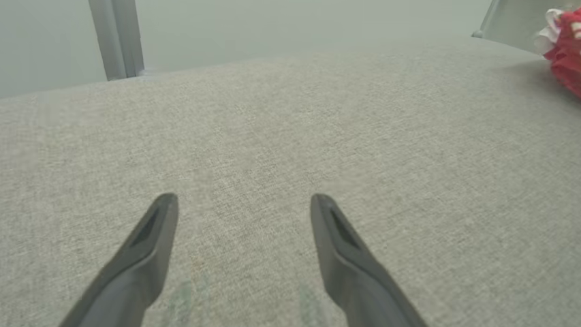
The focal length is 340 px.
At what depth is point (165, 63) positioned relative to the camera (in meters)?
0.61

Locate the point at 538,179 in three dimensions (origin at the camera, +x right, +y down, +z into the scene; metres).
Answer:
(0.144, 0.010, 0.216)

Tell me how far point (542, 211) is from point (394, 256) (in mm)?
98

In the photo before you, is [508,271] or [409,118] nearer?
[508,271]

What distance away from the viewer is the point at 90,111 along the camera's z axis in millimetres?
221

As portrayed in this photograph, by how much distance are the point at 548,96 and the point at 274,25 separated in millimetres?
499

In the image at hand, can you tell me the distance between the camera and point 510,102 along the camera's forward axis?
0.31 m

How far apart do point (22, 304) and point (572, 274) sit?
22.9cm

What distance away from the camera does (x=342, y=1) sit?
758 millimetres

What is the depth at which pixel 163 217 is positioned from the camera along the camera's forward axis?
0.287 feet

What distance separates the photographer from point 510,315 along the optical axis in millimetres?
138

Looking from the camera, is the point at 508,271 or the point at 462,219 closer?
the point at 508,271

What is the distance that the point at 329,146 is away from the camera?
0.21 metres

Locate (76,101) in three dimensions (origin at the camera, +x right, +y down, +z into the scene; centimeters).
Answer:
(-16.6, -5.0, 23.9)

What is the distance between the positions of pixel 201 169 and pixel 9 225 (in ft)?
0.31

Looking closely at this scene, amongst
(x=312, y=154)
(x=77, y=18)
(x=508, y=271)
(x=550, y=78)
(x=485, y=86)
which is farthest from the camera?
(x=77, y=18)

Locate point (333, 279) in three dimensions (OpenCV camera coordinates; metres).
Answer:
(0.011, 0.029, 0.086)

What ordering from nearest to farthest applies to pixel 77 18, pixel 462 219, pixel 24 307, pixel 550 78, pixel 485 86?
pixel 24 307
pixel 462 219
pixel 485 86
pixel 550 78
pixel 77 18

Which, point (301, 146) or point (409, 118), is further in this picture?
point (409, 118)

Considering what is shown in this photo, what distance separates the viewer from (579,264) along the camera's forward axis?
0.17 meters

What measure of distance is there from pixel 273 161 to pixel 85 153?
109mm

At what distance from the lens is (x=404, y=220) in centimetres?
16.9

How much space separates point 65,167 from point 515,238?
231mm
